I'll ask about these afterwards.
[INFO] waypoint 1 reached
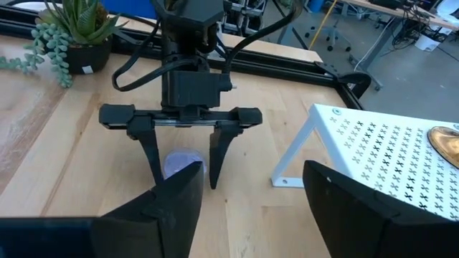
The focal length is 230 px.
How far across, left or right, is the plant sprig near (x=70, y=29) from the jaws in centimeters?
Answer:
left: 23.4cm
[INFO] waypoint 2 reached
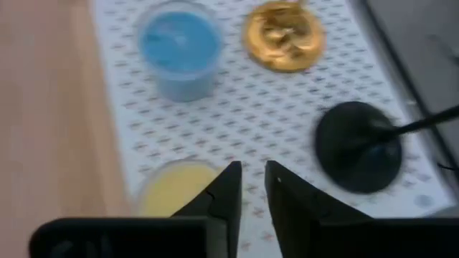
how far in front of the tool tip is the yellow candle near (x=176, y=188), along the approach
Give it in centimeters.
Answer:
approximately 3.1cm
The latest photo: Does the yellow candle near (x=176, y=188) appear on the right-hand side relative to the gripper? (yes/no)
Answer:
no
